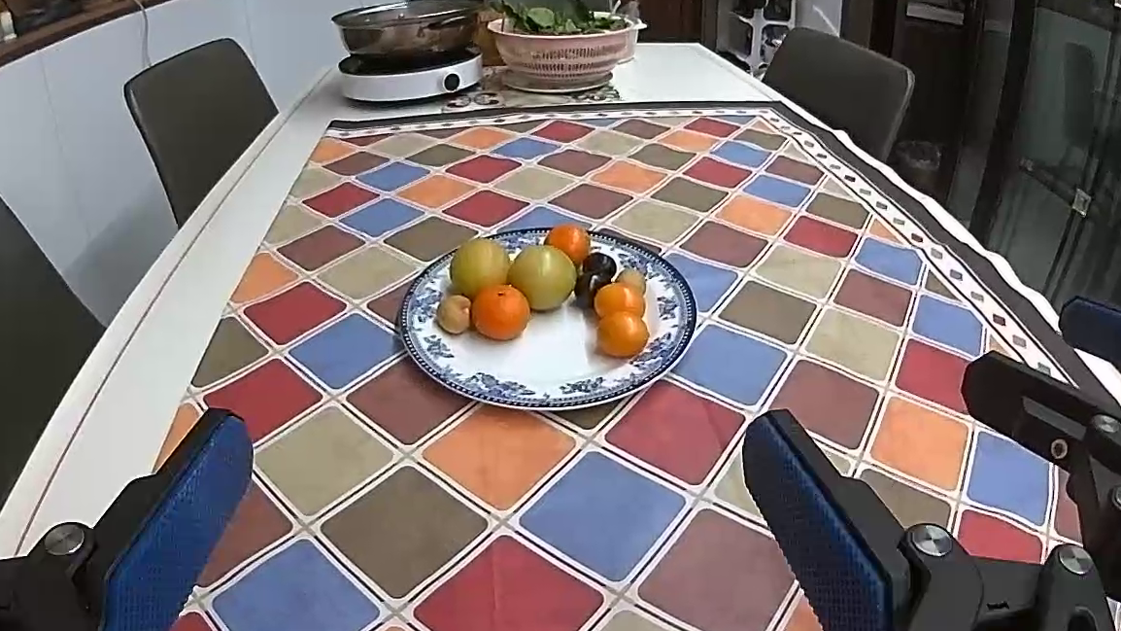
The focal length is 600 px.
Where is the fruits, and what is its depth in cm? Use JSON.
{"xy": [544, 290], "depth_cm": 42.5}
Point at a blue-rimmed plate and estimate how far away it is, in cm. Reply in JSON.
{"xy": [631, 377], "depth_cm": 36.2}
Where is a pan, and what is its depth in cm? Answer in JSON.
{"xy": [408, 27], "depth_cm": 86.8}
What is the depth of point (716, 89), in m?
0.958
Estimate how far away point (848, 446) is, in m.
0.304
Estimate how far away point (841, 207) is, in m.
0.568
